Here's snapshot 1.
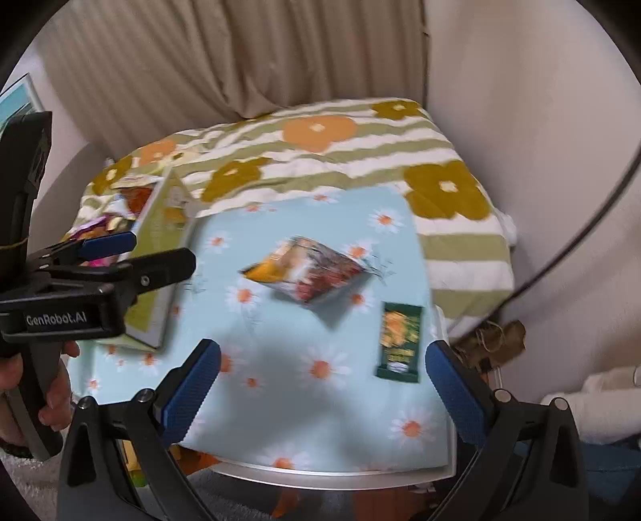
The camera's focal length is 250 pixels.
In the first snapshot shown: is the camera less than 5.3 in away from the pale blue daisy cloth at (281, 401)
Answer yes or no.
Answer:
No
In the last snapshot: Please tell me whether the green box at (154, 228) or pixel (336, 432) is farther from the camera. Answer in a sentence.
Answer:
I think the green box at (154, 228).
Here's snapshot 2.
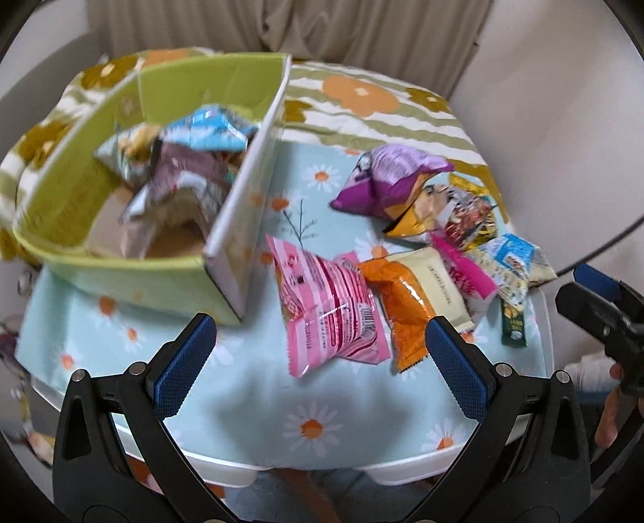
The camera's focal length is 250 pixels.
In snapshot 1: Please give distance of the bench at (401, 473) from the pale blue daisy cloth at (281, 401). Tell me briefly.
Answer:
Roughly 6.8 in.
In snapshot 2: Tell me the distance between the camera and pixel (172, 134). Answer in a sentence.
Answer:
Pixel (172, 134) sits about 9.4 in away.
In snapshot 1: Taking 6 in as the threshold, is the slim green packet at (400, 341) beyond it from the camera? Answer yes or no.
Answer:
Yes
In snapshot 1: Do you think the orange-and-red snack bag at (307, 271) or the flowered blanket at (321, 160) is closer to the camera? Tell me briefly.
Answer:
Closer: the orange-and-red snack bag
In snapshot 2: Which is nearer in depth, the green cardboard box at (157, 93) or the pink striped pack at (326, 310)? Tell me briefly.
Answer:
Should be the pink striped pack.
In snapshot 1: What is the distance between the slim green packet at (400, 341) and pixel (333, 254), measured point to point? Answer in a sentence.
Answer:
That's roughly 5.2 in.
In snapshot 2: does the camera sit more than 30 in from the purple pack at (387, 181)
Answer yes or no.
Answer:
No
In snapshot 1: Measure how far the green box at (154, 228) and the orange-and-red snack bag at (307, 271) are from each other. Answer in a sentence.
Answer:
They're about 10.3 in apart.
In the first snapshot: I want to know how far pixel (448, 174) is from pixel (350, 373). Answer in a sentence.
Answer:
That's roughly 26.6 in.
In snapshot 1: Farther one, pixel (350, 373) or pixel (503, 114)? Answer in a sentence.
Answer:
Pixel (503, 114) is the farther one.
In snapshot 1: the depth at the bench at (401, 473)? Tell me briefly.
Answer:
Around 7.9 in.
